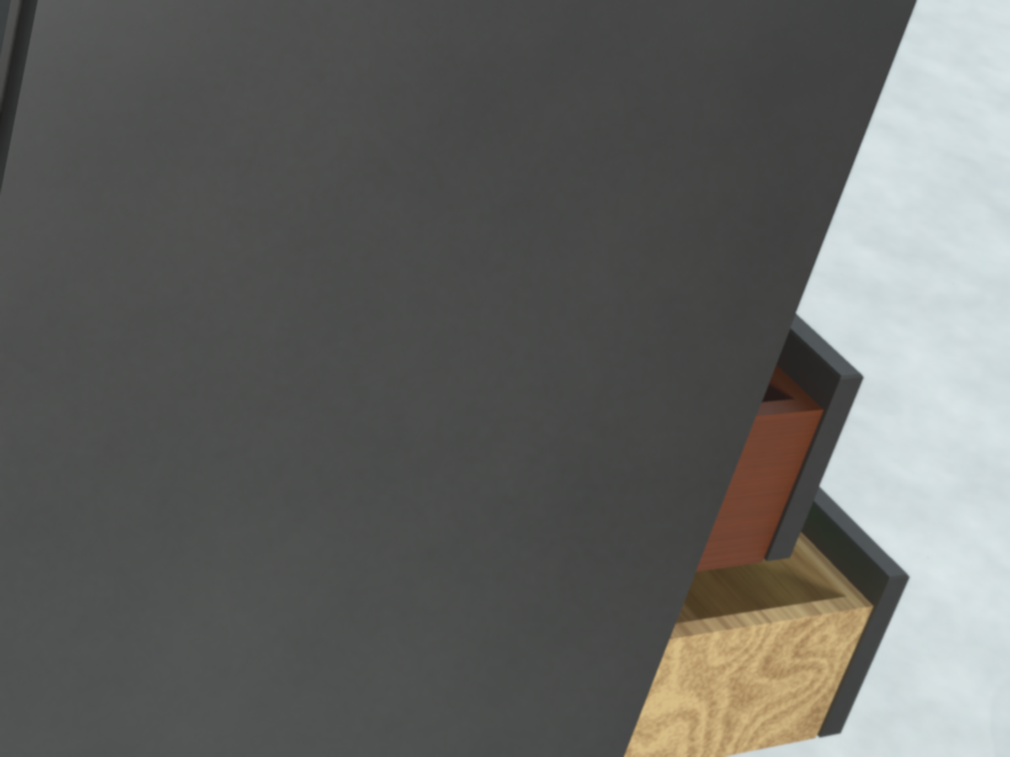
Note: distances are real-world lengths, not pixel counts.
What is the distance between point (337, 500) and point (435, 234), measured point to point? ~9.7 cm
I want to know how far point (721, 600) is from the camera. Around 107.8 cm.
From where the camera stands, is point (435, 234) or point (764, 754) closer? Should be point (435, 234).
